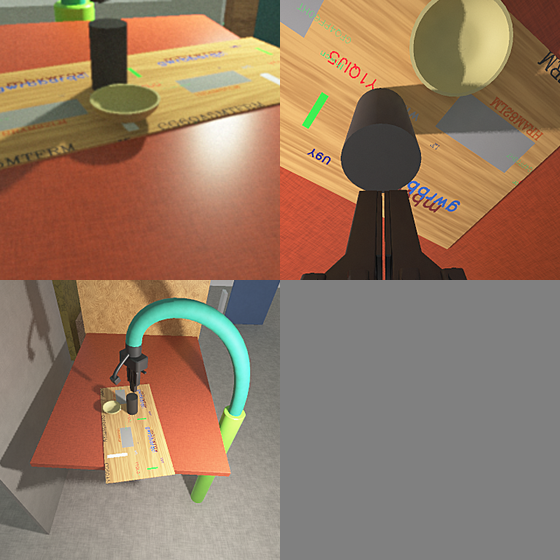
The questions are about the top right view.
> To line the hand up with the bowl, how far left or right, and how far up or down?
right: 6.8cm and up: 7.3cm
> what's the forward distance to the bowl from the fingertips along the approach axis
about 10.8cm
